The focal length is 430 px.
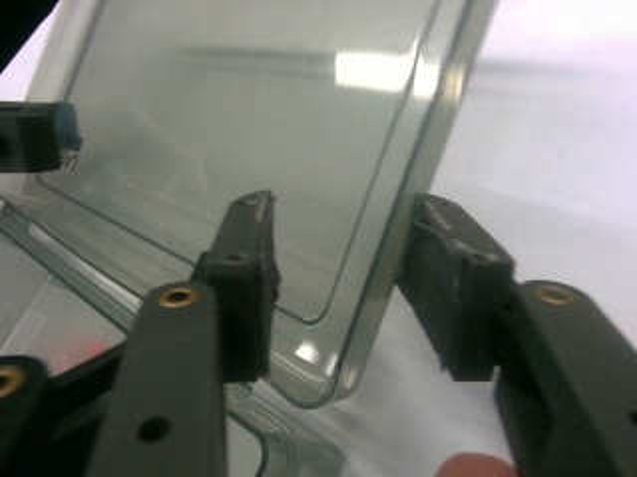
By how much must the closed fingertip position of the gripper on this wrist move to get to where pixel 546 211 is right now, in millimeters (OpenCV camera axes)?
(56, -14, 7)

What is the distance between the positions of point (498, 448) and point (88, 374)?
88 millimetres

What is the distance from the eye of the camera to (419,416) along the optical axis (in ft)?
0.363

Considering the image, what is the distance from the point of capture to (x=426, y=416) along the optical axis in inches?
4.32

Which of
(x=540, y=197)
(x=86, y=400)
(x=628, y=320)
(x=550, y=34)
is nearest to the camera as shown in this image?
(x=86, y=400)

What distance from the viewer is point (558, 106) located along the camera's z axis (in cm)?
13.1

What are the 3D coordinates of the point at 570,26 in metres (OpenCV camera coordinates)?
(0.082, -0.069, 0.141)

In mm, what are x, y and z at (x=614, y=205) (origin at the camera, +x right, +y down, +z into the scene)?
(76, -8, 112)

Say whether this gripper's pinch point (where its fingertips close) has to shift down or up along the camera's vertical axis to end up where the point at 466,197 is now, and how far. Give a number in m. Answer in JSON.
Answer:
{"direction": "up", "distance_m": 0.019}

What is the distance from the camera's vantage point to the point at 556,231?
11.6 cm

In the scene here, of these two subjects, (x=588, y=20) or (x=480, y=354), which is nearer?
(x=480, y=354)

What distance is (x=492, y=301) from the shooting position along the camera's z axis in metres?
0.072

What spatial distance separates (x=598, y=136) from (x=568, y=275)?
4.3 centimetres

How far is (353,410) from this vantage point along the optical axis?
118mm

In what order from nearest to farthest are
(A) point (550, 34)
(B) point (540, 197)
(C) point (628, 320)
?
(C) point (628, 320) → (B) point (540, 197) → (A) point (550, 34)

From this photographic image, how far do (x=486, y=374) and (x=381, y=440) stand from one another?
0.155 ft

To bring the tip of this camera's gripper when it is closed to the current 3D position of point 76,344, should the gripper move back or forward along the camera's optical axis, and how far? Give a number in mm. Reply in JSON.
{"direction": "forward", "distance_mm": 29}

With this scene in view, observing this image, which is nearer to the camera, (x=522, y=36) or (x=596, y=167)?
(x=596, y=167)

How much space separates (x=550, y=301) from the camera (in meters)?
0.070

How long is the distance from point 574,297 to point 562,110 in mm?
82

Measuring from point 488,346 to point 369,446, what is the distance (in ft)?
0.177

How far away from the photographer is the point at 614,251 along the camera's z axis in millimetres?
108

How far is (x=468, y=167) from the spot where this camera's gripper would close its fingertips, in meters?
0.054

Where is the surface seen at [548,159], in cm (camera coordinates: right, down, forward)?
(6.6, -2.3, 12.5)

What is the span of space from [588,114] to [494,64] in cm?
3.7

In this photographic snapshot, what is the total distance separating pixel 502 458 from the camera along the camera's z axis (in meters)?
0.099
